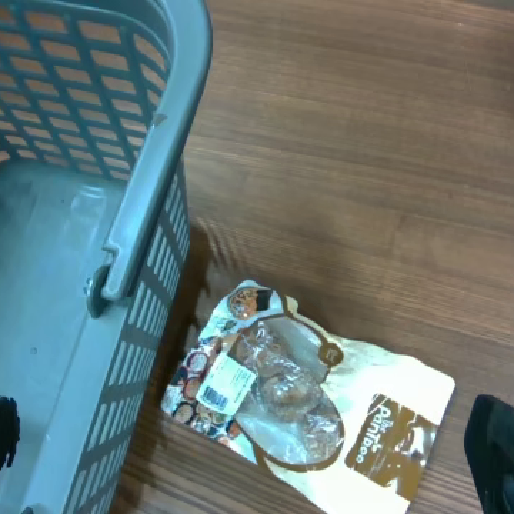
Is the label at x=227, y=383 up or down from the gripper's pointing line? Down
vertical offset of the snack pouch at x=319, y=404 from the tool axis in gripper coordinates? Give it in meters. Down 0.224 meters
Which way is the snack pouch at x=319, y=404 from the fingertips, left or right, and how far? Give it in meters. Right 0.073 meters
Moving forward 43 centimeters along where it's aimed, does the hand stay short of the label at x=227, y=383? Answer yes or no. No
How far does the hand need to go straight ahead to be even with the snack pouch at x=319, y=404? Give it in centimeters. 24.0 centimeters
